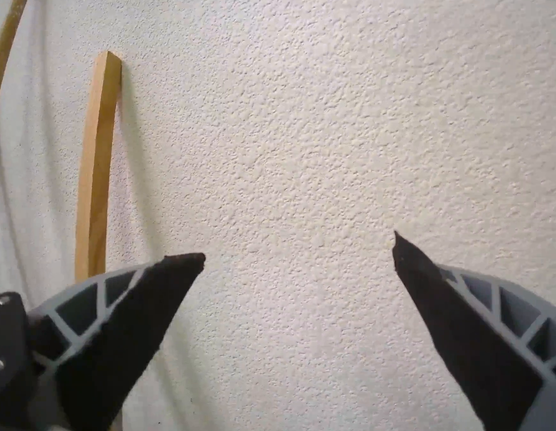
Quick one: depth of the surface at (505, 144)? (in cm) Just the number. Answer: 16.0
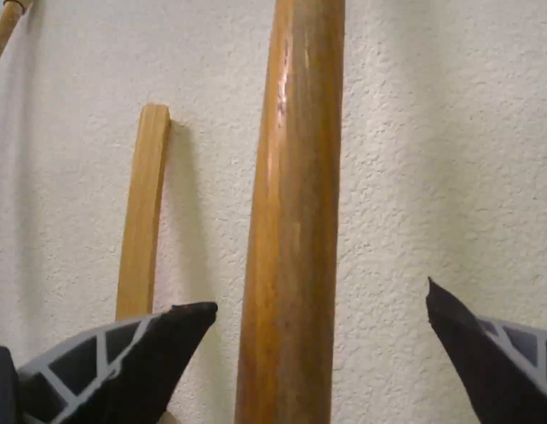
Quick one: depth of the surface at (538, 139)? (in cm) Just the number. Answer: 18.7
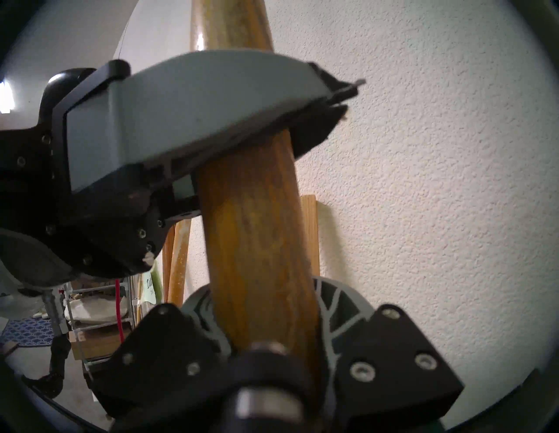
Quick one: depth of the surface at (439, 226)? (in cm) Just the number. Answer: 16.8
